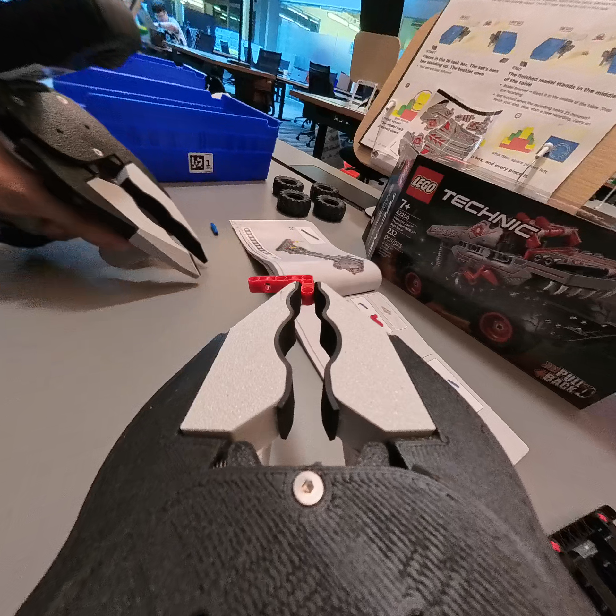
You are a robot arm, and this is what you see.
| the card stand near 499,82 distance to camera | 34.3 cm. |
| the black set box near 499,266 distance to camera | 25.1 cm. |
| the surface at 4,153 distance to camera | 16.4 cm. |
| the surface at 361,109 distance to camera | 186.0 cm. |
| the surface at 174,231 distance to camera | 24.9 cm. |
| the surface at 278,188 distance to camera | 46.1 cm. |
